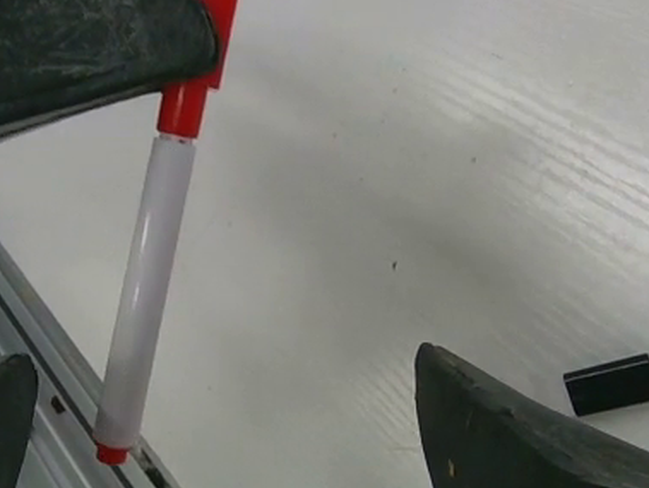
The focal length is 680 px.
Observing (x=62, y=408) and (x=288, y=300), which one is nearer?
(x=288, y=300)

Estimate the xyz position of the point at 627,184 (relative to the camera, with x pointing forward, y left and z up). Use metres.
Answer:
(0.211, -0.089, 0.017)

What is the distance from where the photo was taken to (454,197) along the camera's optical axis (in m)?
0.239

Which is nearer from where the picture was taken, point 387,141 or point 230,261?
point 387,141

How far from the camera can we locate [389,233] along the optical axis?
25.0 cm

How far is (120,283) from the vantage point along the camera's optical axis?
323 millimetres

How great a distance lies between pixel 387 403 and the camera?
9.41 inches

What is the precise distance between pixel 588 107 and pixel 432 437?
131mm

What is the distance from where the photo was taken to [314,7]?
28.5 centimetres

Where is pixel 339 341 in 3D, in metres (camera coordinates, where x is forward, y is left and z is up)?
(0.254, -0.005, -0.037)

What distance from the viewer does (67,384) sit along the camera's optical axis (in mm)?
329

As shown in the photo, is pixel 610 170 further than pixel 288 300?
No

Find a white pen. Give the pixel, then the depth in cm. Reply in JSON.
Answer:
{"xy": [144, 266], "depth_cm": 13.5}

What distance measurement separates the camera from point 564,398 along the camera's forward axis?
8.25 inches

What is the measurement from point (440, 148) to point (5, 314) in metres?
0.262

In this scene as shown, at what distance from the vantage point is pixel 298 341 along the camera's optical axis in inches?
10.35

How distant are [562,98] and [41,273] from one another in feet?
0.891

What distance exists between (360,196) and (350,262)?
2.5 cm
